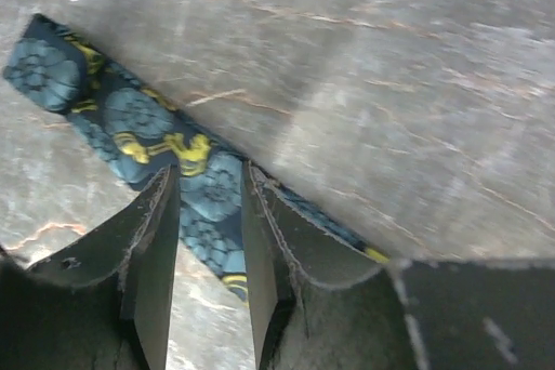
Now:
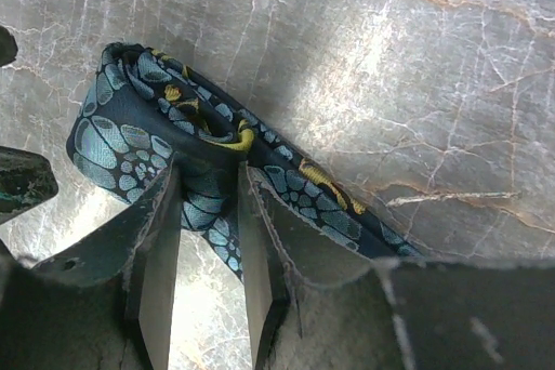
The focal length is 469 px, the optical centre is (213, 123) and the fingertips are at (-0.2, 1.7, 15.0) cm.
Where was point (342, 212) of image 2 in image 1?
[162, 109]
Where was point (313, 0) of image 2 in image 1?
out of view
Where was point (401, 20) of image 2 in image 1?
[192, 5]
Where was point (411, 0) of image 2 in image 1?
out of view
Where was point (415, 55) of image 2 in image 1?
[199, 23]
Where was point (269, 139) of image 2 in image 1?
[125, 75]
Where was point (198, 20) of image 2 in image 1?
[90, 15]
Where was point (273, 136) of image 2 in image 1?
[127, 74]
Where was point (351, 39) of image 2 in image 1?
[169, 18]
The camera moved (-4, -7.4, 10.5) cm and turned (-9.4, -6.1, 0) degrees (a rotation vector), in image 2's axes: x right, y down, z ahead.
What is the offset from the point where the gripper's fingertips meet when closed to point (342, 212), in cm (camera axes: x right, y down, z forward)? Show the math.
In image 1: (162, 109)
Lens distortion: small
Without the rotation = (162, 109) rotated by (9.4, 6.1, 0) degrees = (212, 31)
Disparity in y = 31 - 212 = -181 px
Pixels from centre = 31 - 123 = -92 px
Depth = (focal length * move down - pixels from centre * move ahead) / disparity = (469 * (-7.4) - (-92) * 10.5) / (-181) = (-3470.6 - (-966)) / (-181) = -2504.6 / (-181) = 13.8 cm
Right of the camera = (x - centre x) * depth / focal length = (342 - 213) * 13.8 / 469 = 3.8 cm
Down from the camera = (y - centre y) * depth / focal length = (212 - 123) * 13.8 / 469 = 2.6 cm
From the fingertips = (right, down, depth) - fingertips = (3.8, 2.6, 13.8) - (-0.2, 1.7, 15.0) = (4.0, 0.9, -1.2) cm
Would closing now pinch that exact spot? maybe
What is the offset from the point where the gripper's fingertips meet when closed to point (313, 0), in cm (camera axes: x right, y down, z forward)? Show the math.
In image 1: out of view, so can't triangulate
Estimated depth: about 14.9 cm
Right of the camera = (x - centre x) * depth / focal length = (313 - 213) * 14.9 / 469 = 3.2 cm
Down from the camera = (y - centre y) * depth / focal length = (0 - 123) * 14.9 / 469 = -3.9 cm
From the fingertips = (right, down, depth) - fingertips = (3.2, -3.9, 14.9) - (-0.2, 1.7, 15.0) = (3.4, -5.6, -0.1) cm
Would closing now pinch that exact spot? no
